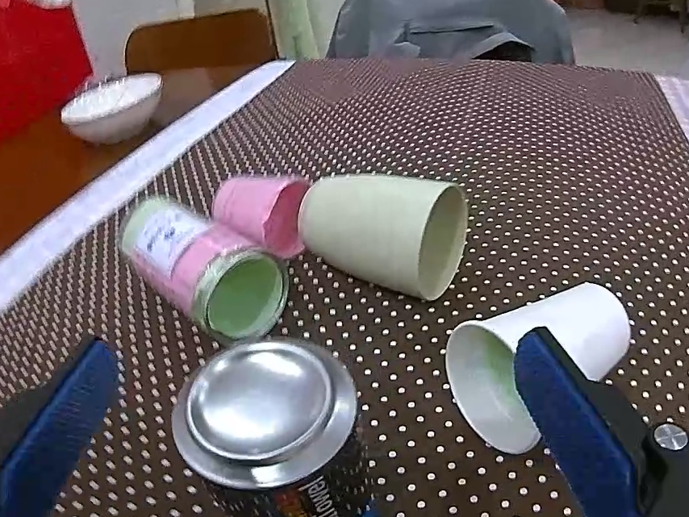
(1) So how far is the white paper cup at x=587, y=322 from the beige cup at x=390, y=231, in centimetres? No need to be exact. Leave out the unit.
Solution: 13
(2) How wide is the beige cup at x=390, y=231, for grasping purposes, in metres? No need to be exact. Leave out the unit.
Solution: 0.07
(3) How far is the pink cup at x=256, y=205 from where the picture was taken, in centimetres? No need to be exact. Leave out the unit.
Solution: 38
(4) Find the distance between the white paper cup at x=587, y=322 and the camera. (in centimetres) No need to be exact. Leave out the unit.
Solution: 22
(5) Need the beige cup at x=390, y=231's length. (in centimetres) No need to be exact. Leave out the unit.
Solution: 12
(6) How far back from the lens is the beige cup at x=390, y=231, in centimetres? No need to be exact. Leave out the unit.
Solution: 31
